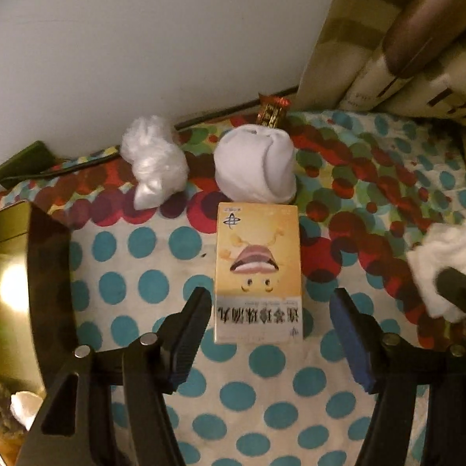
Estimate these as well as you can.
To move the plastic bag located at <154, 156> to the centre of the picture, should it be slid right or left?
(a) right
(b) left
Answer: a
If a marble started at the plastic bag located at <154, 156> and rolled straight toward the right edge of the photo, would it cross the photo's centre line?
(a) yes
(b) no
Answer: a
